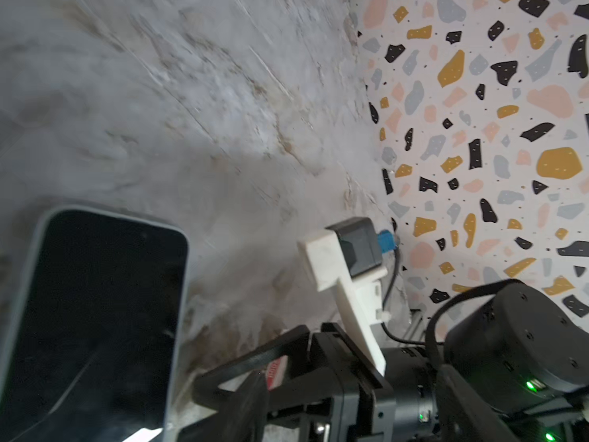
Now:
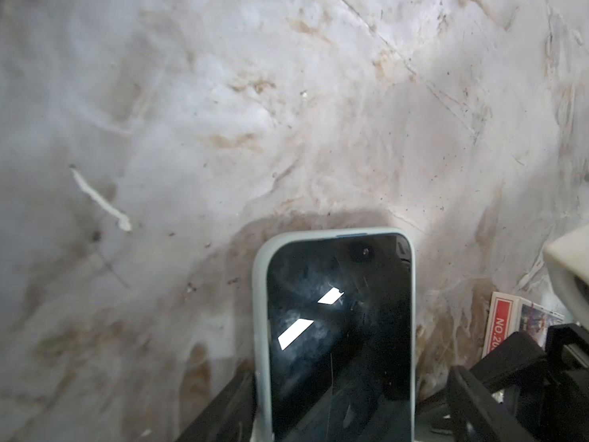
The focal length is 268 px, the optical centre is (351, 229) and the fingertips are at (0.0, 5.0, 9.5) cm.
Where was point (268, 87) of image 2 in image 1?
[132, 141]
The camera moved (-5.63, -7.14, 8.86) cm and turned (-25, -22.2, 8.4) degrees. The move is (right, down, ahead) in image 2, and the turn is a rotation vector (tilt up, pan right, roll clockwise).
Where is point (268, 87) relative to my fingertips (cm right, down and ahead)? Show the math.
In image 1: (132, 141)
Lens distortion: small, but non-square pixels can throw off triangulation
Estimated depth ~ 9.8 cm
Right of the camera ~ -3.0 cm
Down from the camera ~ -4.9 cm
Offset = (right, down, depth) - fingertips = (-3.0, -4.9, 9.8) - (0.0, 5.0, 9.5) = (-3.0, -9.9, 0.3) cm
If I closed now, would that point be between the fingertips? no
